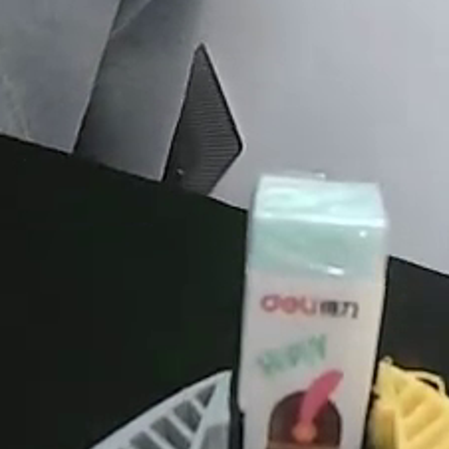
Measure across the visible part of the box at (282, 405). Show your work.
True size ≈ 1.7 cm
Endpoints: (236, 402), (367, 412)
Size in the image = √((367 − 236)² + (412 − 402)²) = 131 px
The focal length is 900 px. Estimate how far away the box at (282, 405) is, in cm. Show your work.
Depth = focal length × true size ÷ size in the image = 900 × 1.7 ÷ 131 = 11.7 cm
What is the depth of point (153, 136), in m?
0.664
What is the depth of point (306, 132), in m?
1.039
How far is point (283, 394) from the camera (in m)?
0.117
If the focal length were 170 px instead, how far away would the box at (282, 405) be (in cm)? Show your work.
Depth = focal length × true size ÷ size in the image = 170 × 1.7 ÷ 131 = 2.2 cm
